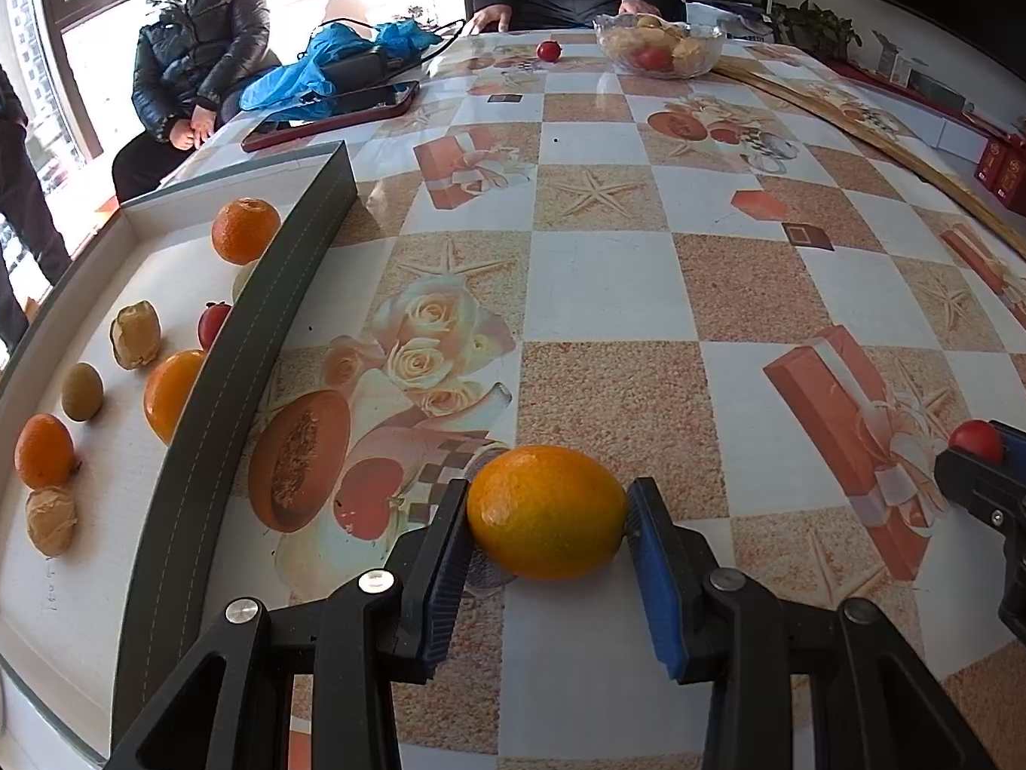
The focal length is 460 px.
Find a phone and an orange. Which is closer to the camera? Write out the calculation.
Phone: at (335, 116), depth ~ 30.8 cm
Orange: at (548, 513), depth ~ 9.5 cm
Depths: 9.5 < 30.8
Answer: orange
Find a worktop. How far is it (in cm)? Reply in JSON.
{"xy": [607, 286], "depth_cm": 17.8}
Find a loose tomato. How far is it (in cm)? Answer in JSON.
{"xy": [548, 50], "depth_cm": 37.1}
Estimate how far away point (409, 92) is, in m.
0.323
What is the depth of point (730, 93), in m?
0.332
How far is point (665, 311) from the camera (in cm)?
17.0
